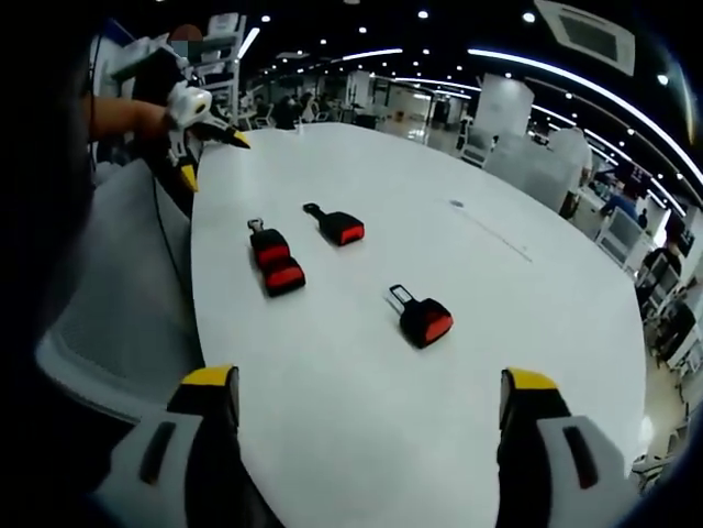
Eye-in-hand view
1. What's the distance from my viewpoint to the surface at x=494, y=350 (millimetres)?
243 mm.
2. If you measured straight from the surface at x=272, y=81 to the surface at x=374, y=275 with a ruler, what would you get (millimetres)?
5517 mm.
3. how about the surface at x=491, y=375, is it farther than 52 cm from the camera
No.
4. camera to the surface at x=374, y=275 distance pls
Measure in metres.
0.325 m.
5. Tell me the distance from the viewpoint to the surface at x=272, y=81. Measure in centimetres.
355.1 cm.
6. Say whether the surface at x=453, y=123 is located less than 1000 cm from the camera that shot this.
Yes.
